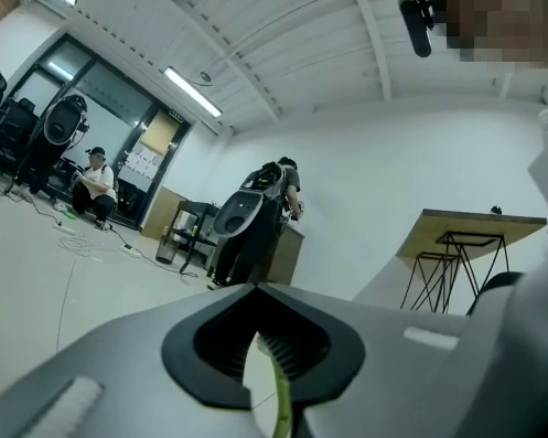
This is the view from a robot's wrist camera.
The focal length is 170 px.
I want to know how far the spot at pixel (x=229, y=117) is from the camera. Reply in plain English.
The camera is separated from the spot at pixel (x=229, y=117) by 3.07 metres.
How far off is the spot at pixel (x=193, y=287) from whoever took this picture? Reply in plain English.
The depth of the spot at pixel (x=193, y=287) is 1.17 metres.
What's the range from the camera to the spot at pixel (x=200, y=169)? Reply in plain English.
The spot at pixel (x=200, y=169) is at a depth of 3.15 metres.
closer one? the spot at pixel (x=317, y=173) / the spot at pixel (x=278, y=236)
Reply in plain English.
Weighing the spot at pixel (x=317, y=173) against the spot at pixel (x=278, y=236) for camera distance, the nearer is the spot at pixel (x=278, y=236).
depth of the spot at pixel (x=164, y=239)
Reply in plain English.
Seen from the camera, the spot at pixel (x=164, y=239) lies at a depth of 1.53 metres.
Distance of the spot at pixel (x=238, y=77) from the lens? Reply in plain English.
The estimated depth of the spot at pixel (x=238, y=77) from the camera is 2.13 metres.
